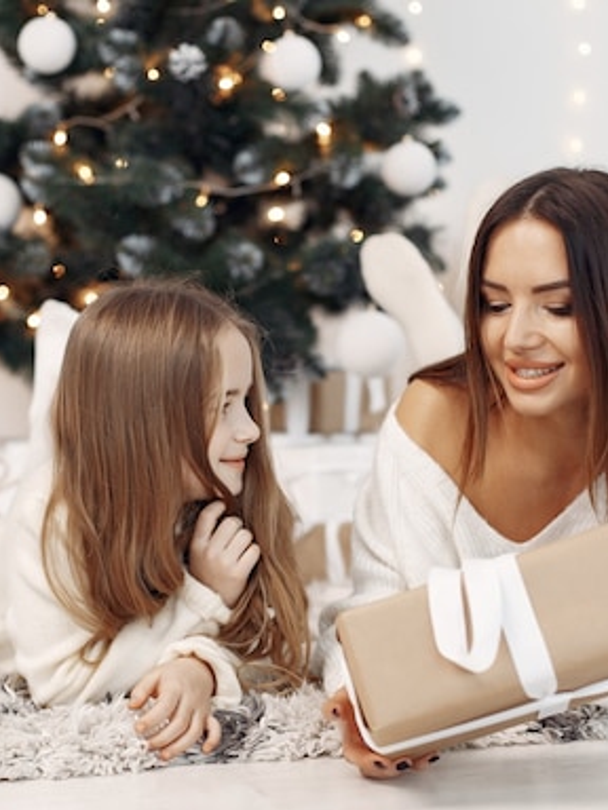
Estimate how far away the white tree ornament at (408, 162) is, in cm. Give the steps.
Opposite edges: (409, 136), (409, 197)
Physical size ≈ 11.9 cm
Size in pixels = 197 - 136 = 61 px
Focal length ≈ 1490 px
Depth = focal length * physical size / size in pixels = 1490 * 11.9 / 61 = 290.7 cm
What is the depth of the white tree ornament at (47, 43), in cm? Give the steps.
Opposite edges: (48, 12), (48, 75)
Physical size ≈ 11.7 cm
Size in pixels = 75 - 12 = 63 px
Depth = focal length * physical size / size in pixels = 1490 * 11.7 / 63 = 276.7 cm
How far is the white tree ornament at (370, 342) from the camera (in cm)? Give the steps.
Opposite edges: (334, 342), (405, 342)
Physical size ≈ 13.2 cm
Size in pixels = 405 - 334 = 71 px
Depth = focal length * physical size / size in pixels = 1490 * 13.2 / 71 = 277.0 cm
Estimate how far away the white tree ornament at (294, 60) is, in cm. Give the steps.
Opposite edges: (258, 63), (321, 63)
Physical size ≈ 11.7 cm
Size in pixels = 321 - 258 = 63 px
Depth = focal length * physical size / size in pixels = 1490 * 11.7 / 63 = 276.7 cm
